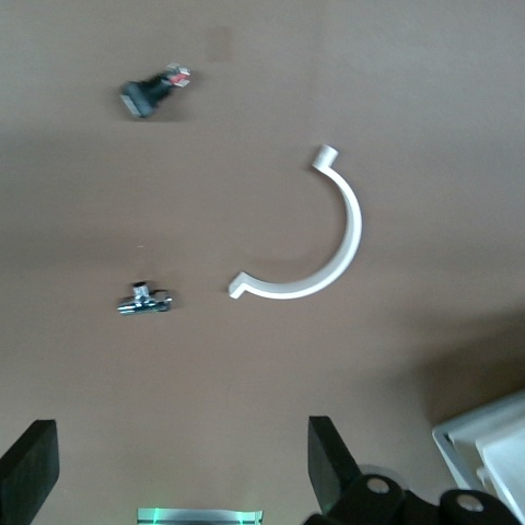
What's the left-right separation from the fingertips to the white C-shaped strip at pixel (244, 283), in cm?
right 4.6 centimeters
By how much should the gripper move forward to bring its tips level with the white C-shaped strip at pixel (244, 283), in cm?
32.4 centimeters
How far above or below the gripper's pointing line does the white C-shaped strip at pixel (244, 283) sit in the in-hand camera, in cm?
up 1.5 centimeters
